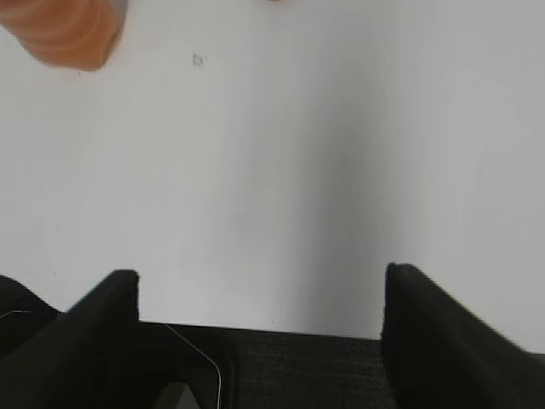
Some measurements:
> Going by the picture from the wrist, should the gripper shift up or shift down to point at the bottle located at <54, 10>?
up
> Do I correct left or right to get aligned with the bottle located at <54, 10>?
left
> remaining fingertip advance to the bottle located at <54, 10> (cm)?
18.4 cm
